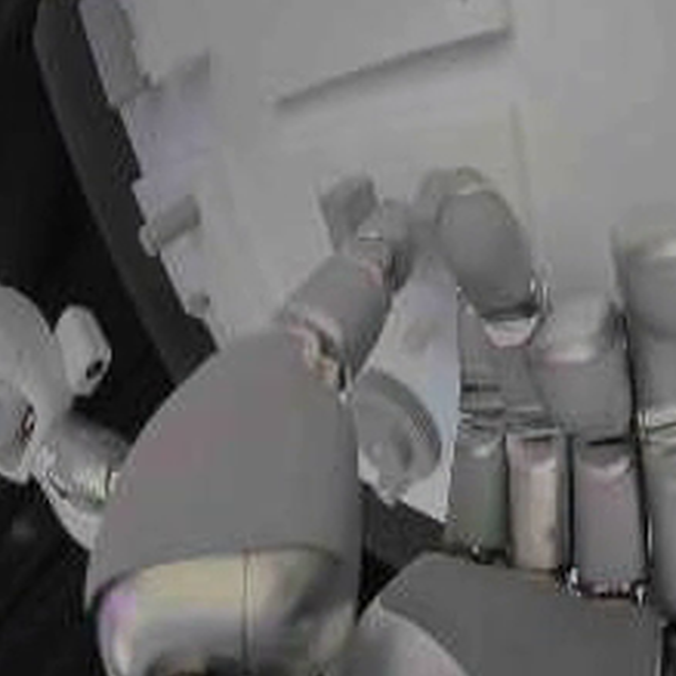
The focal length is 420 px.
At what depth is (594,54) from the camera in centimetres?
8.2

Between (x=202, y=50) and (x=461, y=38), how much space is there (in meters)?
0.141

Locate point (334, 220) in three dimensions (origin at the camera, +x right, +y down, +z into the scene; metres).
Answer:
(-0.002, -0.032, 0.143)

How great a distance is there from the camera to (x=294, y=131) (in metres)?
0.173

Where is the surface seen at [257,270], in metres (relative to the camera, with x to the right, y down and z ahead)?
(-0.048, -0.031, 0.248)

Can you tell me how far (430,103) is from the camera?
0.123m

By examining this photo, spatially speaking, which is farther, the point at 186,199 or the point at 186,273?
the point at 186,273

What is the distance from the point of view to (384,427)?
21.4 centimetres

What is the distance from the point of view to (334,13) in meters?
0.121

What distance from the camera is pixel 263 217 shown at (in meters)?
0.216

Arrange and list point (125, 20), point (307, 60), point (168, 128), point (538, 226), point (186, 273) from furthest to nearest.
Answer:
point (186, 273)
point (168, 128)
point (125, 20)
point (307, 60)
point (538, 226)

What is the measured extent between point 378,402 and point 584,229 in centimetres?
13.0

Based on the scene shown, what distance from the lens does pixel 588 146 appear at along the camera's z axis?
0.095 metres

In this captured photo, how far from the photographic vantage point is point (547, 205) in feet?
0.365

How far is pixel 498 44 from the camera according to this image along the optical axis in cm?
9.8

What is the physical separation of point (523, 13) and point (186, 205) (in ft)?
0.688

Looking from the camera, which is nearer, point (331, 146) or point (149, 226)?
point (331, 146)

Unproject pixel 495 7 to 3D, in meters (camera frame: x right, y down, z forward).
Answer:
(0.036, -0.067, 0.087)

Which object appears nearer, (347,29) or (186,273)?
(347,29)

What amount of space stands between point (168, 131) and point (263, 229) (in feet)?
0.340

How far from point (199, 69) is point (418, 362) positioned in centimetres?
16.7

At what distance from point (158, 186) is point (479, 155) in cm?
24.8

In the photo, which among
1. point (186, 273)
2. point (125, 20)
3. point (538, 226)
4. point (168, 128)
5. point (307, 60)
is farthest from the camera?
point (186, 273)
